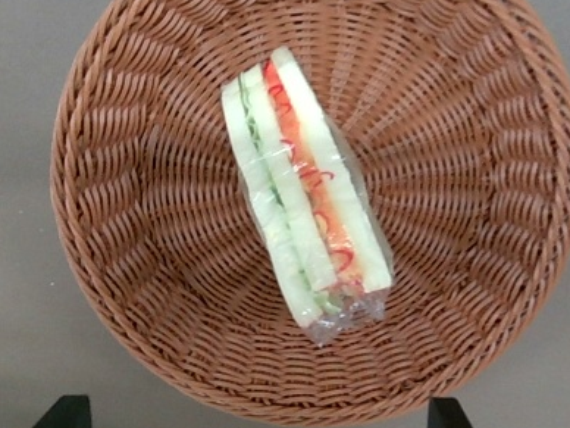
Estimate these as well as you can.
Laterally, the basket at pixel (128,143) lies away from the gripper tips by 9 cm left.
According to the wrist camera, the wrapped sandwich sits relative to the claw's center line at 4 cm up.
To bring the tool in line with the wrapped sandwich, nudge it right.
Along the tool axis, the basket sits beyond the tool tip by 19 cm.
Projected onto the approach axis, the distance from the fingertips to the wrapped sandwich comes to 11 cm.
